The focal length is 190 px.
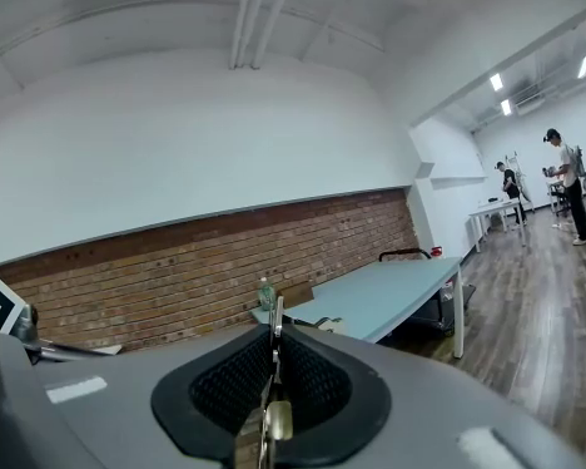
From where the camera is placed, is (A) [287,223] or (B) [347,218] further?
(B) [347,218]

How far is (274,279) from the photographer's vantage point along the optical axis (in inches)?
50.30

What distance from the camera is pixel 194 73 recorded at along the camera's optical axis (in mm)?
1100

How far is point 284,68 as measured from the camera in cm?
150.0

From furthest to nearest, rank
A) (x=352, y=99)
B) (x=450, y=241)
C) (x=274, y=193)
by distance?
1. (x=450, y=241)
2. (x=352, y=99)
3. (x=274, y=193)

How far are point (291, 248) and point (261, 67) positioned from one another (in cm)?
167.5

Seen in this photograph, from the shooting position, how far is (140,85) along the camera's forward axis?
2.969 ft

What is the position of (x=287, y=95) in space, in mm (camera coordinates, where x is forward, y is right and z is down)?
(1437, -28, -1216)

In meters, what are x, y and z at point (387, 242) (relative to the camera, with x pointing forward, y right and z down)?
(1.836, 0.964, 0.083)

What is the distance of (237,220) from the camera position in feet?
4.037

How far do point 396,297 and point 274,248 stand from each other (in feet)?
2.685

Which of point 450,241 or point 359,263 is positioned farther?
point 450,241

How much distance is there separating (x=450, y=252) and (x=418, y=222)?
0.882 m

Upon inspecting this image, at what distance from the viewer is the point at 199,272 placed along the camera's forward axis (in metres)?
1.072

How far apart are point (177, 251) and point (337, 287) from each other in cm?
105.4

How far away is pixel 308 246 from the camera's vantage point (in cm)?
143.4

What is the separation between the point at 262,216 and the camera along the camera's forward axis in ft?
4.309

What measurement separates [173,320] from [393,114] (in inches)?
119.75

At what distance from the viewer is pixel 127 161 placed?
842 millimetres

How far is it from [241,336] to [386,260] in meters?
1.894

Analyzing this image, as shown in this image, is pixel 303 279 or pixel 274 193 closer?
pixel 274 193

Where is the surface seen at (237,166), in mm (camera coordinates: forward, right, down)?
(1145, -357, -445)

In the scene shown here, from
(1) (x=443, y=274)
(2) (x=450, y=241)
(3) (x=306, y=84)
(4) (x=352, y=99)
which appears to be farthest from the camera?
(2) (x=450, y=241)
